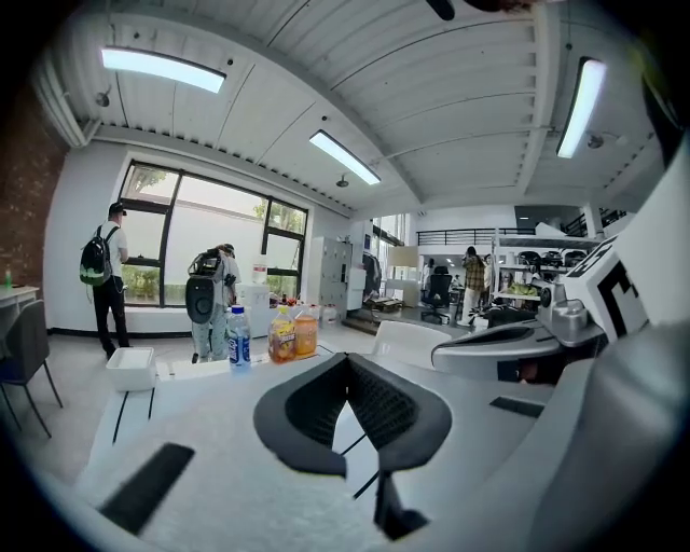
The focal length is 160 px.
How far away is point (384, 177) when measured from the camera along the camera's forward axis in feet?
8.542

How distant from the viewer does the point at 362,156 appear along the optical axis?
6.949ft

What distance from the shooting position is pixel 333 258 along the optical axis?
11.209ft

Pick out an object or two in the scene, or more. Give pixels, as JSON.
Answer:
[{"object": "white box", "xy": [132, 367]}, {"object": "blue-capped water bottle", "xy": [238, 336]}]

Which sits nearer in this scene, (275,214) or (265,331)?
(265,331)

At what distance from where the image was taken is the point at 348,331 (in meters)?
3.174

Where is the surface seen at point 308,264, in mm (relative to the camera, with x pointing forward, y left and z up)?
(3437, 767, 179)

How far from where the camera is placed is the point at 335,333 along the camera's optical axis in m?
2.994

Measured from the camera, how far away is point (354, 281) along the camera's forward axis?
3860mm

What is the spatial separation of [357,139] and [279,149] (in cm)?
115.0

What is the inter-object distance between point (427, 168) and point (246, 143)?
2.771 m

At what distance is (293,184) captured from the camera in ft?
9.561

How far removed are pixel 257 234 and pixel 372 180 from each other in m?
2.275

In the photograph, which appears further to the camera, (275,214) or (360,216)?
(360,216)

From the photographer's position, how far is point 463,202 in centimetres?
254.6

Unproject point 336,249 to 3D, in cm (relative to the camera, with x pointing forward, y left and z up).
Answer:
(346.8, 16.6, 50.5)

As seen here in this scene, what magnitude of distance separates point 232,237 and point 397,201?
346.4 centimetres

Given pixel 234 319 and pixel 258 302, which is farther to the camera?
pixel 258 302
